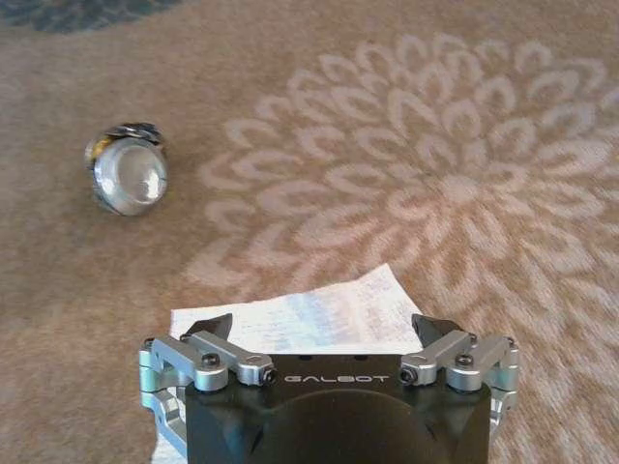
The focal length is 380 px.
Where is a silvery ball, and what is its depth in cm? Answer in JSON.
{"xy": [129, 176], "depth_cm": 30.4}
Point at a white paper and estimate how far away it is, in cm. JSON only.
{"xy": [309, 313], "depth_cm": 27.3}
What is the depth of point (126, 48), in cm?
46.2
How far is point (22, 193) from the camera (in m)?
0.354
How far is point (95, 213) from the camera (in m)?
0.336
